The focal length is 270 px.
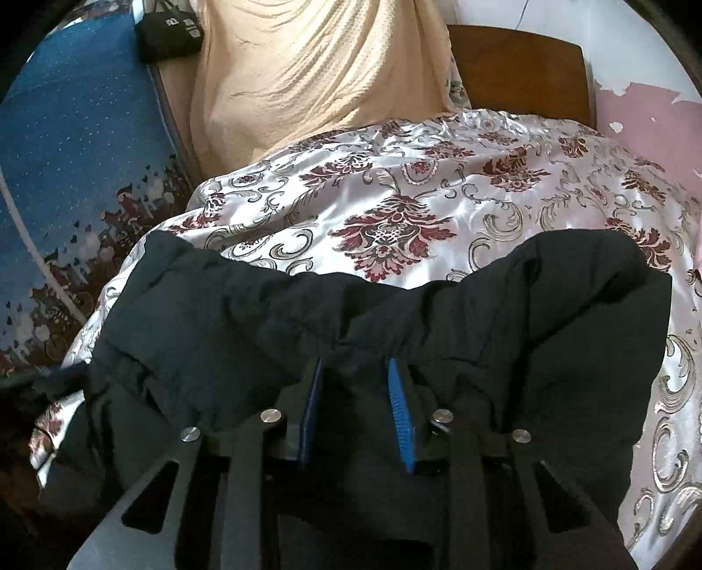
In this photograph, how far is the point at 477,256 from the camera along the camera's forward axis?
0.276 metres

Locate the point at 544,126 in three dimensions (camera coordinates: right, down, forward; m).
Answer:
(0.759, -0.680, 0.713)

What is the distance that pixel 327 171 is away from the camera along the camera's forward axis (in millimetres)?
497

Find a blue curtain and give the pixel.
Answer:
(74, 145)

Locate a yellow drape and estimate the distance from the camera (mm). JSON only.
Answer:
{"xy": [316, 79], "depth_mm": 760}

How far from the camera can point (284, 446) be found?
0.065m

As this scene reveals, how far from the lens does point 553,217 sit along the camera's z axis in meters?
0.299

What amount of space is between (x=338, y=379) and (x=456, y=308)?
0.066 m

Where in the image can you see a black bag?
(169, 32)

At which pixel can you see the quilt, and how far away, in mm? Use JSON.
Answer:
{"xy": [395, 210], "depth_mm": 361}

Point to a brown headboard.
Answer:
(521, 70)

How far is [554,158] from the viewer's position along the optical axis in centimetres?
43.6

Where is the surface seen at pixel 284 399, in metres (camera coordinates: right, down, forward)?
(-0.023, 0.034, 0.085)

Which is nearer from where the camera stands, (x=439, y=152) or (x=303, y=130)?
(x=439, y=152)

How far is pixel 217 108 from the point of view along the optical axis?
2.642 ft

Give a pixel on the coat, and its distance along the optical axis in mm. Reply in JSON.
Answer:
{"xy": [482, 333], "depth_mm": 114}

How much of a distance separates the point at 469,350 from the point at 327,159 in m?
0.543

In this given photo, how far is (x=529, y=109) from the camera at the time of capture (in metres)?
0.844

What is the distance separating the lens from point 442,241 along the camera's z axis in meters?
0.298

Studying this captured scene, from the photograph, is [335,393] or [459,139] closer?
[335,393]

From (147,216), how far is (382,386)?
1075 mm

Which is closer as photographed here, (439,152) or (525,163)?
(525,163)

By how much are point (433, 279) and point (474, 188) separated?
245 mm
